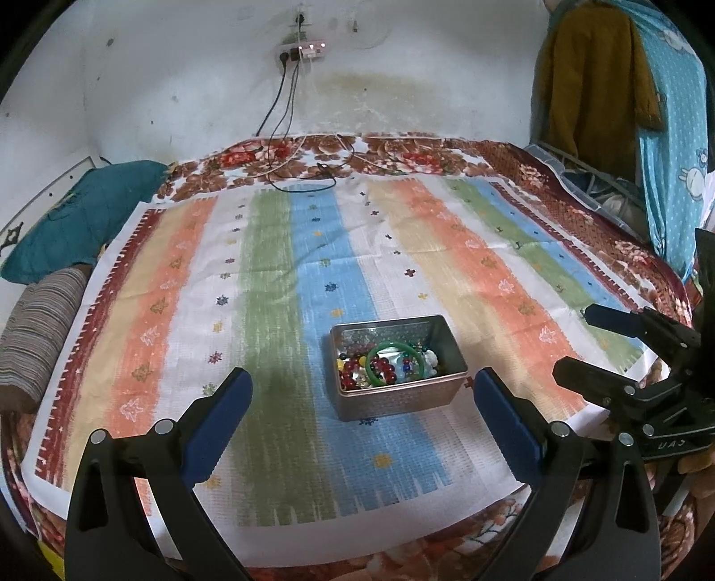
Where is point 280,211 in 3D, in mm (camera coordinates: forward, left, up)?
(638, 203, 206)

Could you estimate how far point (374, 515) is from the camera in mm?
201

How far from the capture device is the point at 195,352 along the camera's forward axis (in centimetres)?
33.7

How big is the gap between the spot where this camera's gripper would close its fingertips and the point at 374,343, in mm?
220

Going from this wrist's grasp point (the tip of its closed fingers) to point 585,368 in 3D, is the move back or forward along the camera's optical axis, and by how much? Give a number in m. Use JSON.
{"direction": "back", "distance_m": 0.025}

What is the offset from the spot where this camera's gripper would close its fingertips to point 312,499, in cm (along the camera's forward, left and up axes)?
(8.2, 4.9, -16.8)

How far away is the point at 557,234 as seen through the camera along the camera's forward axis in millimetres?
681

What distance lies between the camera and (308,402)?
30.3 cm

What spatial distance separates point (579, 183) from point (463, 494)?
4.409 feet

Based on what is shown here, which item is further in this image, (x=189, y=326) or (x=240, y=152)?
(x=240, y=152)

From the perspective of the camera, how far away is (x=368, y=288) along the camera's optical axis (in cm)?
45.8

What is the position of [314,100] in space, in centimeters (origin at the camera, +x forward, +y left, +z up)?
(84.9, 18.4, 74.4)

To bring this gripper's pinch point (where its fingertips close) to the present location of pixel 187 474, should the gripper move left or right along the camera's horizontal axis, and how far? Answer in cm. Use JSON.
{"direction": "left", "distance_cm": 5.1}

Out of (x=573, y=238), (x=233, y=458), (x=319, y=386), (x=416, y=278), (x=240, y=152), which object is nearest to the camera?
(x=233, y=458)

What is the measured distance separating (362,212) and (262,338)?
1.336ft

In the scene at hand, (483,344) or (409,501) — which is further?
(483,344)

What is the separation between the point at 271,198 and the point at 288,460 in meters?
0.65

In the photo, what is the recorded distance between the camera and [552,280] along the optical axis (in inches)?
19.93

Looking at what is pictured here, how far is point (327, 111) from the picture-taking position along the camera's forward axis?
0.89 meters

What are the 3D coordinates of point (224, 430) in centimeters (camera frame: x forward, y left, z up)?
(8.4, 5.1, -5.0)

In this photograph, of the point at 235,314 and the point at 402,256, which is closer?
the point at 235,314

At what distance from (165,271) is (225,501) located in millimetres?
458

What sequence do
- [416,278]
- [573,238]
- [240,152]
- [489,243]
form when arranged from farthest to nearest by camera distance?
[240,152], [573,238], [489,243], [416,278]

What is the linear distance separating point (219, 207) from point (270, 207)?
0.513ft

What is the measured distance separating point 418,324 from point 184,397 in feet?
1.04

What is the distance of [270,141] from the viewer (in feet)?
2.99

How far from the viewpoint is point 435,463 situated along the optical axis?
0.806 feet
